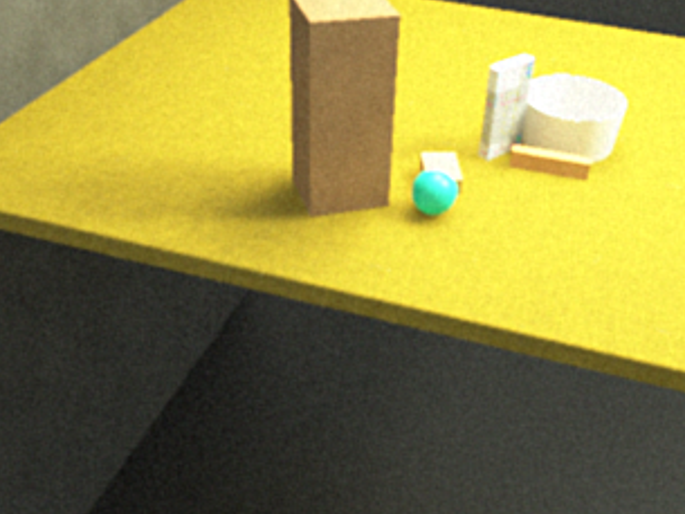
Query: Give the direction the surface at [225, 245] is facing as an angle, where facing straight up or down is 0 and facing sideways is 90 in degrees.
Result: 0 degrees.
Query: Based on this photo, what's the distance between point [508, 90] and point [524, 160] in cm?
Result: 10 centimeters.
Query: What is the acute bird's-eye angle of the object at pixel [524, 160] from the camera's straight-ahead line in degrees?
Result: 73 degrees.
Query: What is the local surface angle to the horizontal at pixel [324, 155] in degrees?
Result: 90 degrees.
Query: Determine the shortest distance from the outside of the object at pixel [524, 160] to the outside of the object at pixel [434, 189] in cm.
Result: 13 centimeters.
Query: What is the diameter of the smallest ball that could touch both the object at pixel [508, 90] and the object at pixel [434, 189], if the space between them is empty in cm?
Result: 13 centimeters.
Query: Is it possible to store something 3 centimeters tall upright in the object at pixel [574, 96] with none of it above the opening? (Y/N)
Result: Y.
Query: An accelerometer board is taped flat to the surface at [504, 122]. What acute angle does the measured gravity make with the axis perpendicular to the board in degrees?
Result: 89 degrees.
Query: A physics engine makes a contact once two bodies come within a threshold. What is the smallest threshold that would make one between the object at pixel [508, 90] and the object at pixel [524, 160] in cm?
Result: 2 centimeters.
